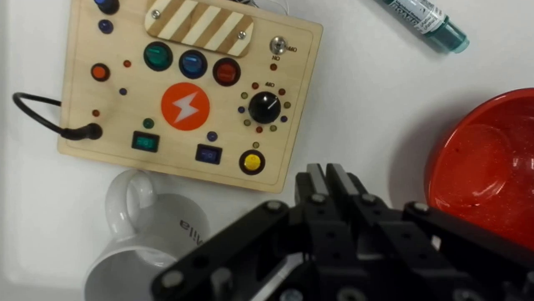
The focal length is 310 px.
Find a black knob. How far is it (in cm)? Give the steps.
Pixel: (264, 105)
Edges: (248, 107), (280, 107)
Size in the image = 280 - 248 = 32 px
Real size ≈ 2.6 cm
Depth = focal length × real size / size in the image = 310 × 2.6 / 32 = 25.2 cm
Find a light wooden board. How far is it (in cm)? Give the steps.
Pixel: (95, 47)
Edges: (66, 63), (303, 106)
Size in the image = √((303 - 66)² + (106 - 63)²) = 241 px
Real size ≈ 19.2 cm
Depth = focal length × real size / size in the image = 310 × 19.2 / 241 = 24.7 cm
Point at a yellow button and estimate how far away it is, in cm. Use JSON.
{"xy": [253, 161], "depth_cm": 26.5}
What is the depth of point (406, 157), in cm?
30.6
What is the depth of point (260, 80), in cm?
25.3
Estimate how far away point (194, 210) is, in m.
0.28
